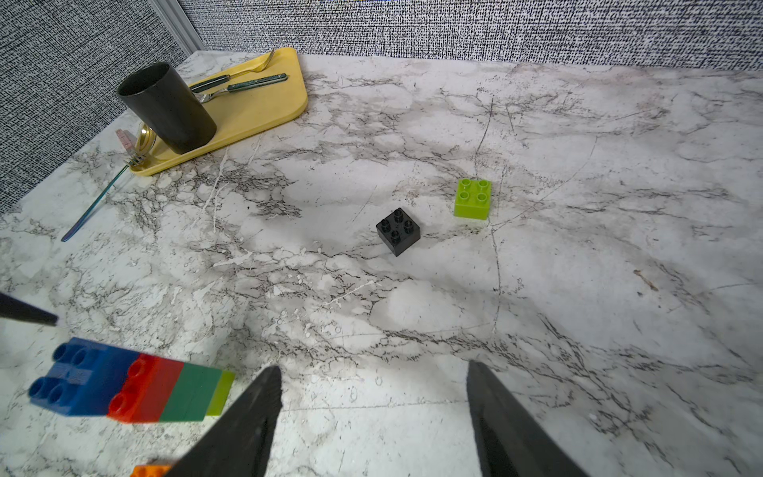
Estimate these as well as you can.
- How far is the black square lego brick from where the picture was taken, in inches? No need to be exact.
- 10 in
